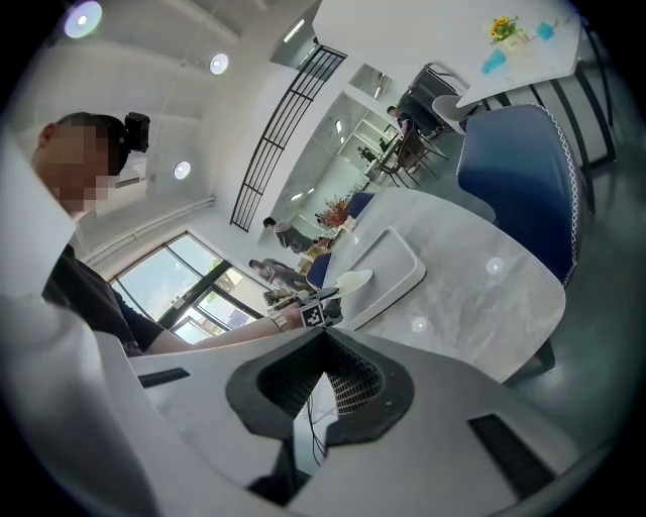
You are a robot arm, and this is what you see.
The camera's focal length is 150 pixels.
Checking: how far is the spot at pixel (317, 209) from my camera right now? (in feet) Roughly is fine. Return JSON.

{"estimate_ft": 19}

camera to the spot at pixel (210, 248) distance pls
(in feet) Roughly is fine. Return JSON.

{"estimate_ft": 12}

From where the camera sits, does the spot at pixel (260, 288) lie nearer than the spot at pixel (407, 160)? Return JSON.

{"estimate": false}

